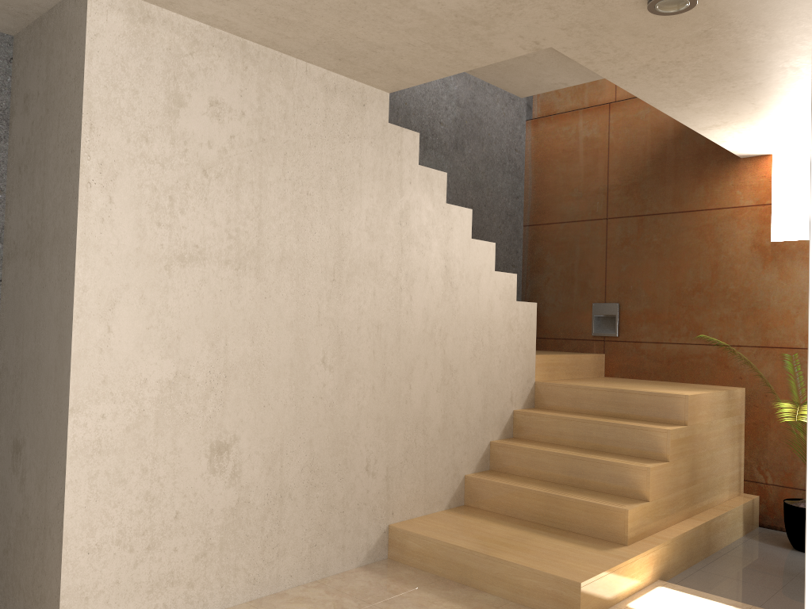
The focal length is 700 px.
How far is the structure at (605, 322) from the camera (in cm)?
559.2
